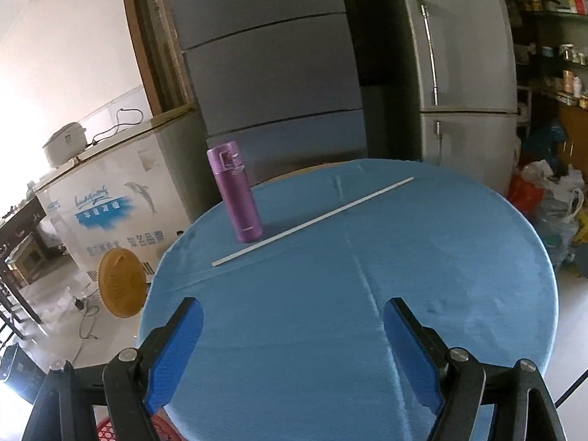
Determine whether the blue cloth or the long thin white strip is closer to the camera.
blue cloth
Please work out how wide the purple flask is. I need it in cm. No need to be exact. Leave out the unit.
6
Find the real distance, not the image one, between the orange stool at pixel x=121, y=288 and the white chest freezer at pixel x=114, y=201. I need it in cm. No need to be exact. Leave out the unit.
42
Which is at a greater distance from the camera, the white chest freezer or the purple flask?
white chest freezer
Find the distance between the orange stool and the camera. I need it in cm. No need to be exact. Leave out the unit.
99
